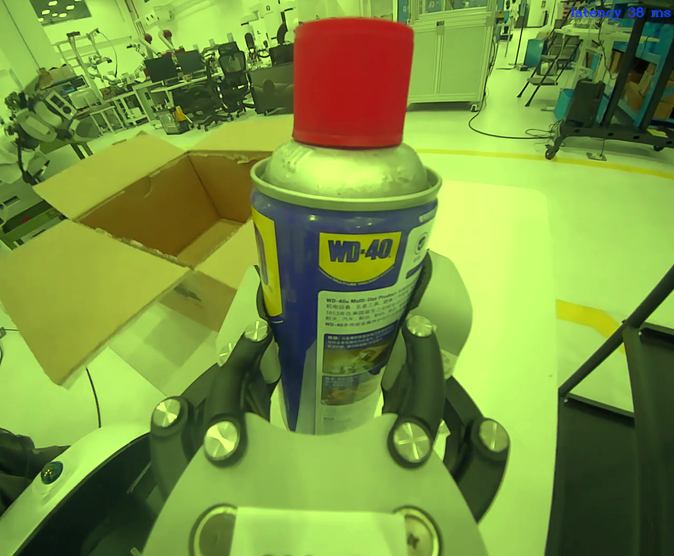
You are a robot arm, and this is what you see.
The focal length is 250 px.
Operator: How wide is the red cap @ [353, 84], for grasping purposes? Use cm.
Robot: The real-world width of the red cap @ [353, 84] is close to 3.1 cm.
